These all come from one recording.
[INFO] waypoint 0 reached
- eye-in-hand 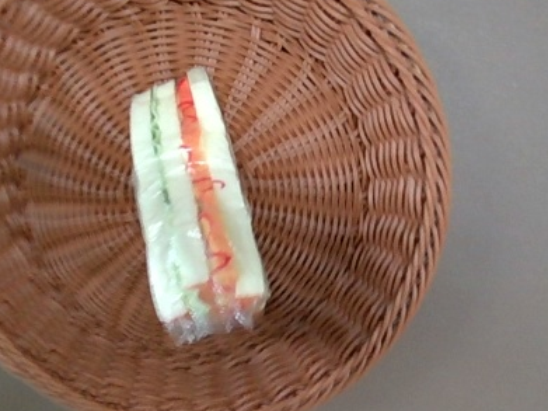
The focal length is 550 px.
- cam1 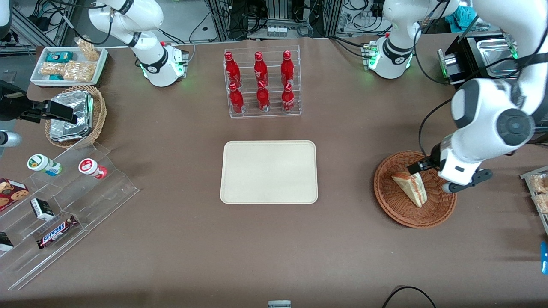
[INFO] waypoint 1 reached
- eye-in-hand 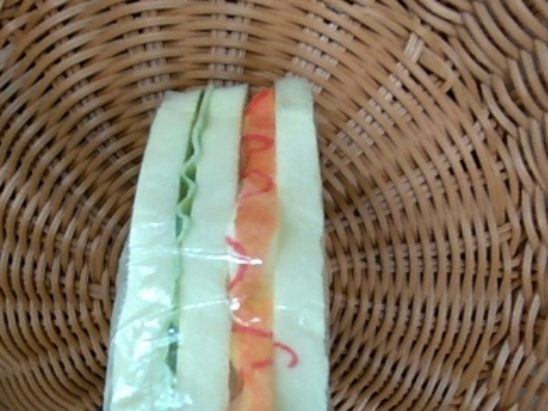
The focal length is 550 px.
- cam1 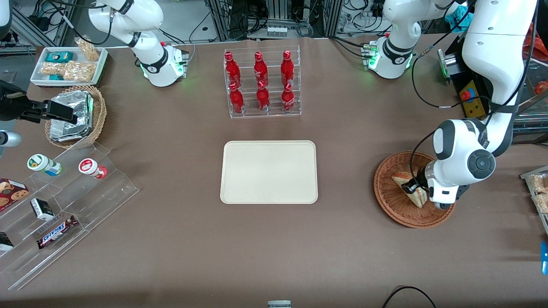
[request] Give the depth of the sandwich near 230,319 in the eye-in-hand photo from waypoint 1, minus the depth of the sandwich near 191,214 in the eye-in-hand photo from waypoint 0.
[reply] -13.3 centimeters
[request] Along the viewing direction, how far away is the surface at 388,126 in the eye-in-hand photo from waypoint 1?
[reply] 18.4 centimeters
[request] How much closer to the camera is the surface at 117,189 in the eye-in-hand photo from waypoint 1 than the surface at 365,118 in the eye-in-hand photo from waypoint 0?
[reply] 13.4 centimeters
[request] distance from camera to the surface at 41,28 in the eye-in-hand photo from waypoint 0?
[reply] 30.6 centimeters
